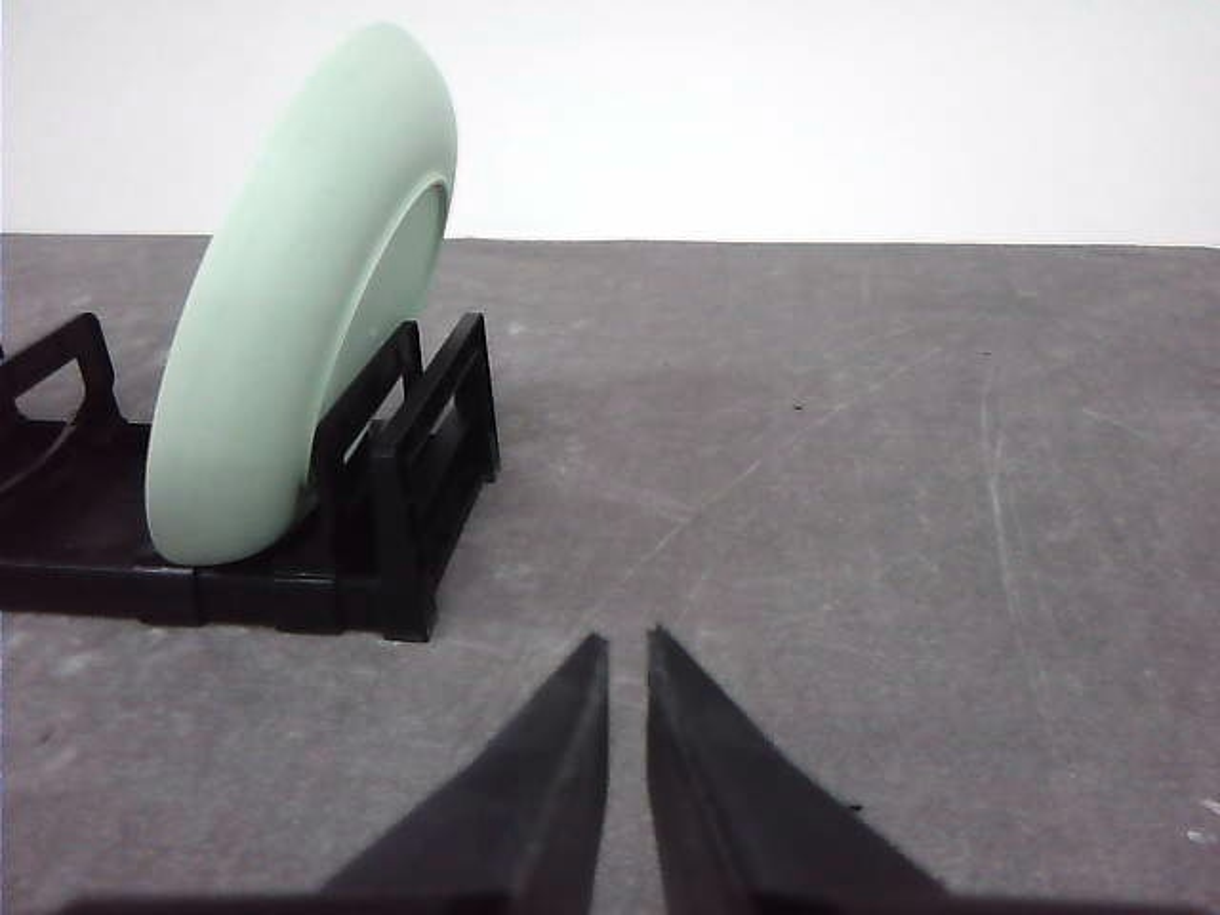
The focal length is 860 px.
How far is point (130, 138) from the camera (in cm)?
68.6
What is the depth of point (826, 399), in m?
0.462
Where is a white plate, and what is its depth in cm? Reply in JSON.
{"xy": [319, 258], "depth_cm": 23.1}
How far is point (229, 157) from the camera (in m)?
0.689
